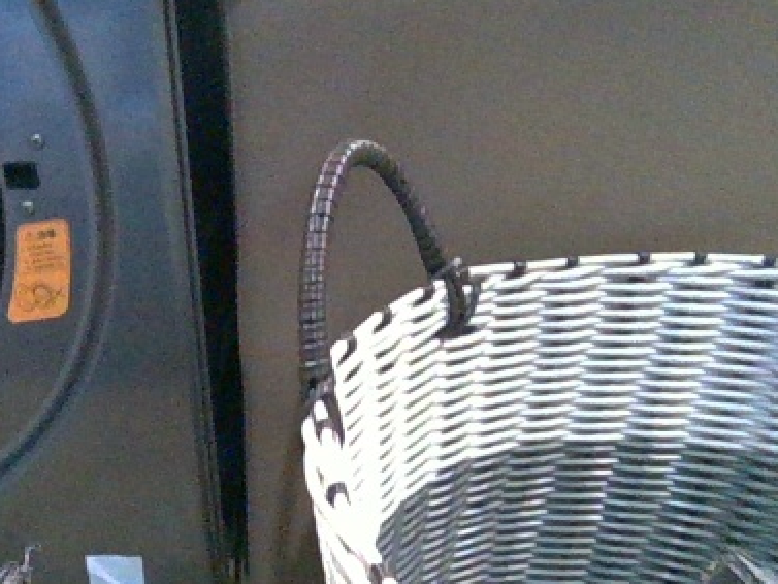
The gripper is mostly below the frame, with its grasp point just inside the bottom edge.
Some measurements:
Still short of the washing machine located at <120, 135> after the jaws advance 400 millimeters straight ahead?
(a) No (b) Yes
a
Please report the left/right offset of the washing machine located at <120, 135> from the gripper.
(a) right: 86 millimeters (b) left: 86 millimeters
b
